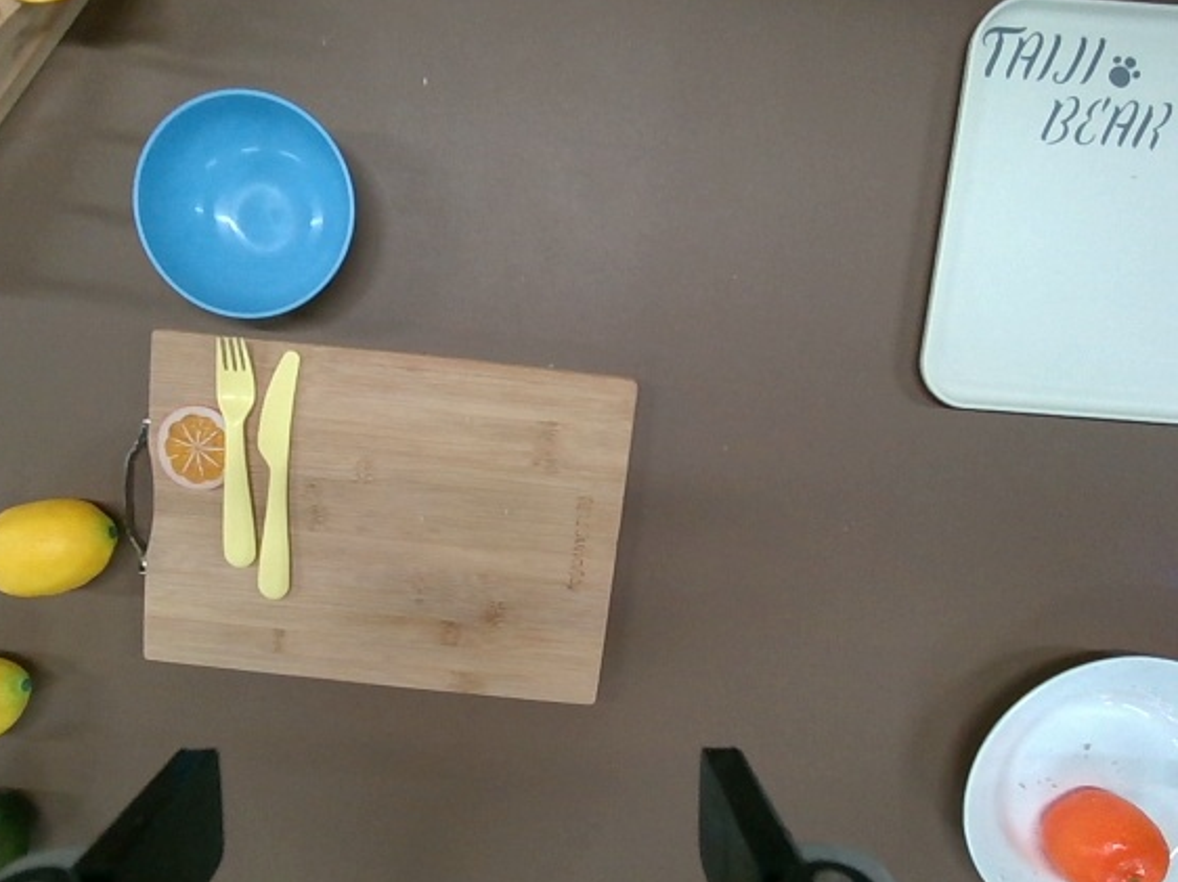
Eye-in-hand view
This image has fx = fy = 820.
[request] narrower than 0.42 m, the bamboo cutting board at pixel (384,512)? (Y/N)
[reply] Y
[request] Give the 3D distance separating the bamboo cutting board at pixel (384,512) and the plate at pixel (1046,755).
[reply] 0.532 m
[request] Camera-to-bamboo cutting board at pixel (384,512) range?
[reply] 0.570 m
